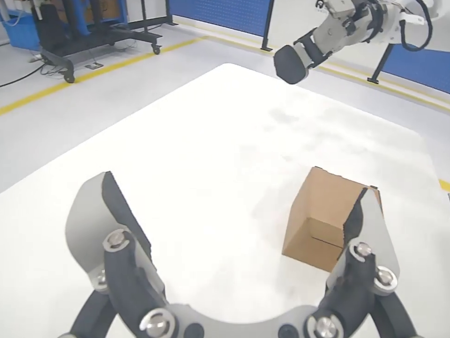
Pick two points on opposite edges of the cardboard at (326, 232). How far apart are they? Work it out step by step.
True size ≈ 10.8 cm
Opposite edges: (314, 266), (346, 179)
Size in the image = √((346 − 314)² + (266 − 179)²) = 93 px
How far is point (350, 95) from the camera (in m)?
2.274
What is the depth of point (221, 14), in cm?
290.4
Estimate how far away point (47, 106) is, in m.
1.427
